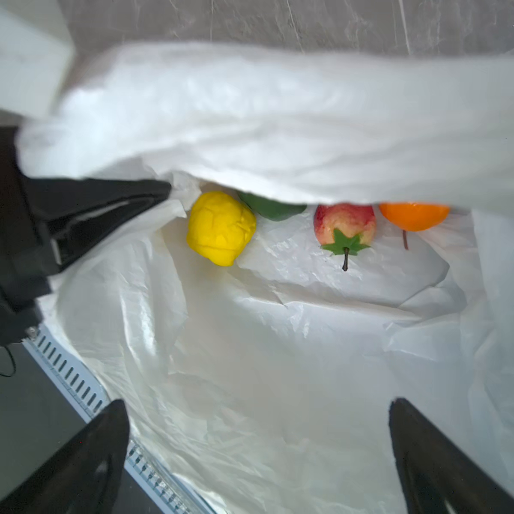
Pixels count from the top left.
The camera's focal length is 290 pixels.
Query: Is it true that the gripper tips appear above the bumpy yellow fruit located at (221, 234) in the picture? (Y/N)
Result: N.
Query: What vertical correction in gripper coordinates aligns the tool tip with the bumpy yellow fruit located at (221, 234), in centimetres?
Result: The up/down offset of the bumpy yellow fruit located at (221, 234) from the tool axis, in the gripper's frame, is 2.2 centimetres down.
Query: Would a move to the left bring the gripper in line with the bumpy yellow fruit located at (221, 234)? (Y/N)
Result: Y
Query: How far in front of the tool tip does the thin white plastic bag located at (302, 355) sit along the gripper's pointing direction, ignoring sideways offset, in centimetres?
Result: The thin white plastic bag located at (302, 355) is 16.6 centimetres ahead.
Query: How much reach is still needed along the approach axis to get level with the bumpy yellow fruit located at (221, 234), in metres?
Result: Still 0.195 metres.
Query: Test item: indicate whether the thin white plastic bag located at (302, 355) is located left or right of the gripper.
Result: Looks like right.
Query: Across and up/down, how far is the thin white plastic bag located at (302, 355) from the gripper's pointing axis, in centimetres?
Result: The alignment correction needed for the thin white plastic bag located at (302, 355) in the gripper frame is 4.3 centimetres to the right and 14.0 centimetres down.
